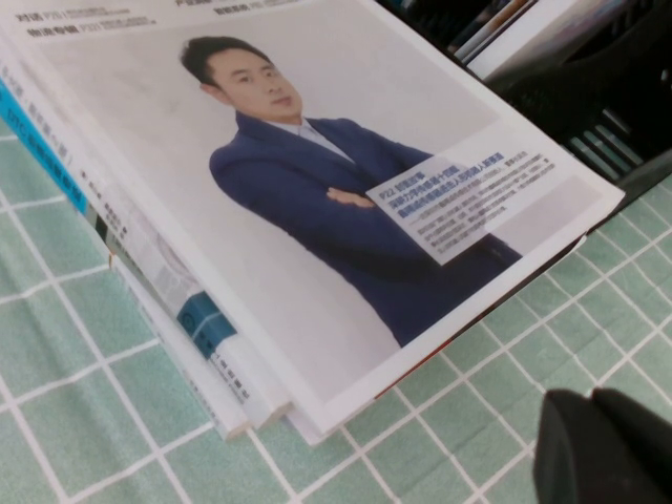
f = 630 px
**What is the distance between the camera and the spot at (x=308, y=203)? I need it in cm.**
27.0 cm

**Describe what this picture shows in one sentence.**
A stack of books or magazines, the top one showing a man in a dark blue suit with his arms crossed, sits on a green surface with a white grid, with a black slatted container behind it and a dark gripper part in the lower right corner.

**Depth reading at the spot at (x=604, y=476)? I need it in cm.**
8.5 cm

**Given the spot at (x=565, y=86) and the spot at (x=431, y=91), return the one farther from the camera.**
The spot at (x=565, y=86)

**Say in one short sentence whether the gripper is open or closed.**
Only a dark part of the gripper shows at the lower right, so it's not clear whether it is open or closed.

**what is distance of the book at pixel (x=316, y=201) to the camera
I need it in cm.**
27.2 cm

